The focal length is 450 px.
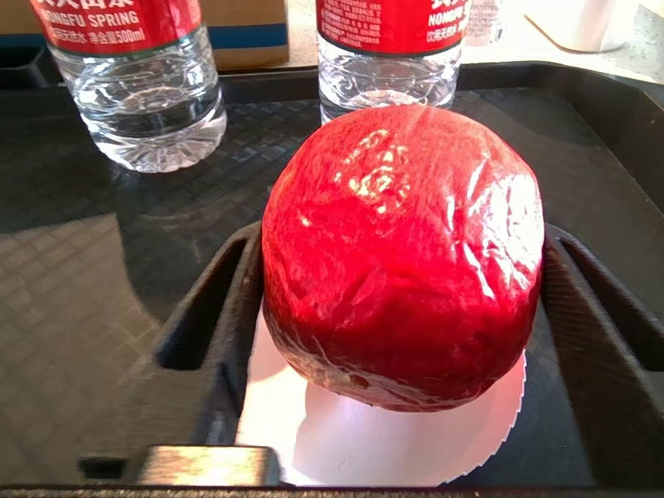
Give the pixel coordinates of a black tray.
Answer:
(23, 277)

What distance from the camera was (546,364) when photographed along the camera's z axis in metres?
0.16

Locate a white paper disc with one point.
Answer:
[335,436]

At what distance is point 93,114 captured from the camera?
0.693 feet

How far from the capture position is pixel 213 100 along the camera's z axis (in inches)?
8.98

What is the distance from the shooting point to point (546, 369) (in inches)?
6.28

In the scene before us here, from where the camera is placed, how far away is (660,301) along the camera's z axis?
0.18 metres
